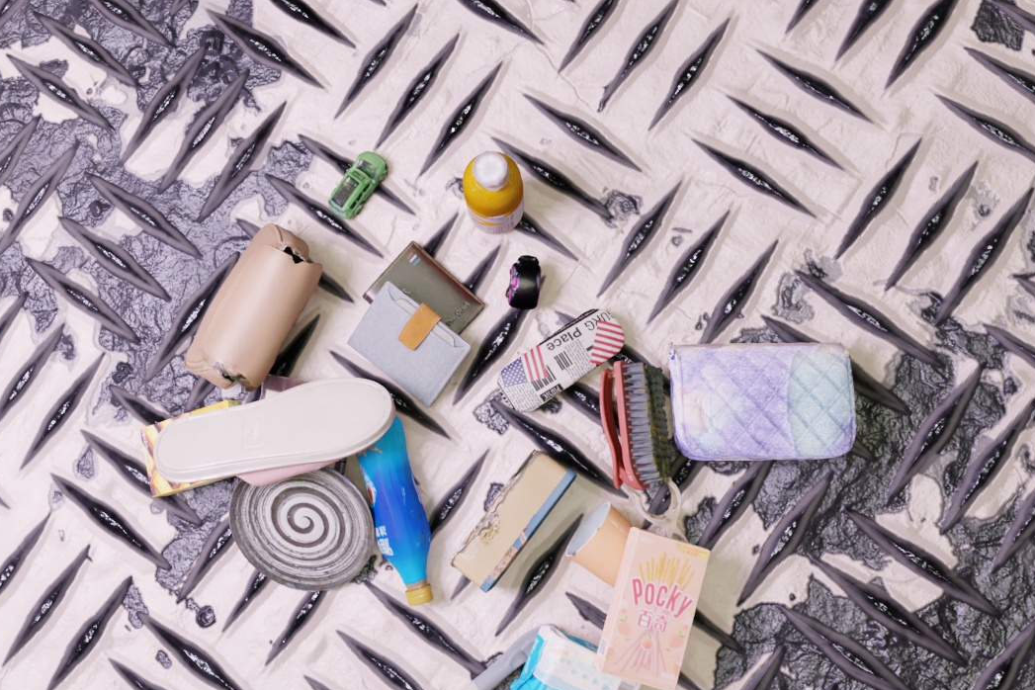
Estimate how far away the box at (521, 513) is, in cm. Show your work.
Opposite edges: (554, 459), (461, 582)
Real size ≈ 17.6 cm
Size in the image = √((554 - 461)² + (582 - 459)²) = 154 px
Focal length ≈ 910 px
Depth = focal length · real size / size in the image = 910 · 17.6 / 154 = 104.0 cm
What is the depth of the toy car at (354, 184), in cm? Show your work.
Opposite edges: (380, 155), (335, 213)
Real size ≈ 9.1 cm
Size in the image = √((380 - 335)² + (213 - 155)²) = 73 px
Depth = focal length · real size / size in the image = 910 · 9.1 / 73 = 113.4 cm
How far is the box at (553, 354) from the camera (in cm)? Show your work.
Opposite edges: (505, 399), (618, 321)
Real size ≈ 16.2 cm
Size in the image = √((618 - 505)² + (399 - 321)²) = 137 px
Depth = focal length · real size / size in the image = 910 · 16.2 / 137 = 107.6 cm
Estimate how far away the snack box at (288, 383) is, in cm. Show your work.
Opposite edges: (264, 381), (347, 464)
Real size ≈ 14.2 cm
Size in the image = √((347 - 264)² + (464 - 381)²) = 117 px
Depth = focal length · real size / size in the image = 910 · 14.2 / 117 = 110.4 cm
